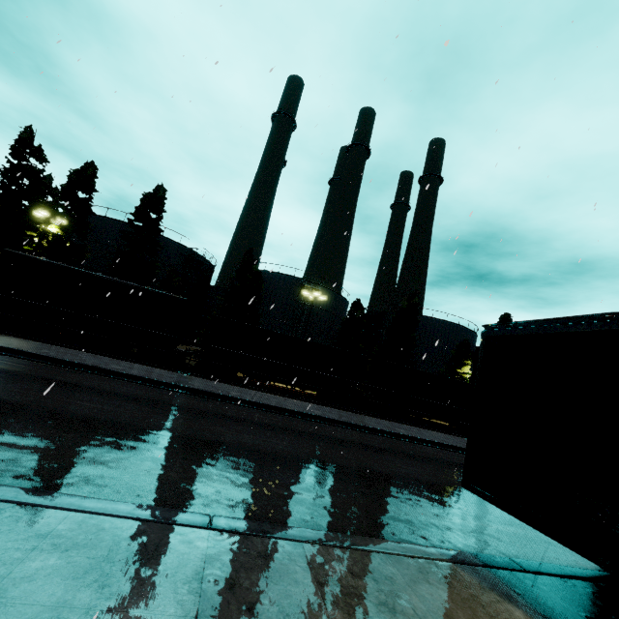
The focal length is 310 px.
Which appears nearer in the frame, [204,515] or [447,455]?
[204,515]

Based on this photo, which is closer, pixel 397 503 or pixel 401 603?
pixel 401 603

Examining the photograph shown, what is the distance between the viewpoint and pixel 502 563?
4.60 m

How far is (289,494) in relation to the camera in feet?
19.4

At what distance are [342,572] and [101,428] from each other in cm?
612

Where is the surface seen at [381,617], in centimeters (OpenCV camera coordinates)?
(69, 293, 294)

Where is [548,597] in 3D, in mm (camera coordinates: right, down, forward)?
(3121, 3751, 4035)

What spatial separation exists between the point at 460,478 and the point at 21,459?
39.7 feet

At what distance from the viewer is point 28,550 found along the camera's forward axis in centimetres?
270

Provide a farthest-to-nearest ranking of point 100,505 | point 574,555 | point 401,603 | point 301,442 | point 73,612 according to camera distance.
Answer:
1. point 301,442
2. point 574,555
3. point 100,505
4. point 401,603
5. point 73,612

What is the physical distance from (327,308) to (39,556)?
131ft

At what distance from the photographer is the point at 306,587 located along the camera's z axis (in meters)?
3.10

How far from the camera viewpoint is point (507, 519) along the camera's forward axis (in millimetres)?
7621

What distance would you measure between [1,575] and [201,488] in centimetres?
307

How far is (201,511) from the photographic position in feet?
14.9

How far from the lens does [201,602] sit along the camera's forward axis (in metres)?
2.61

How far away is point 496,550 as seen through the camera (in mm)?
5699

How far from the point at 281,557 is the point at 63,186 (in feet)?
115

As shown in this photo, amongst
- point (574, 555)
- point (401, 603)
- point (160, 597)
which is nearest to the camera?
point (160, 597)

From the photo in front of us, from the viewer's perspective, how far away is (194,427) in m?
9.01

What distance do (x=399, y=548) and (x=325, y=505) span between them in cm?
186

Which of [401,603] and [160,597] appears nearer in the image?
[160,597]

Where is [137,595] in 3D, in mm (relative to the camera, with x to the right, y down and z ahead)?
(-1399, 2328, 2521)
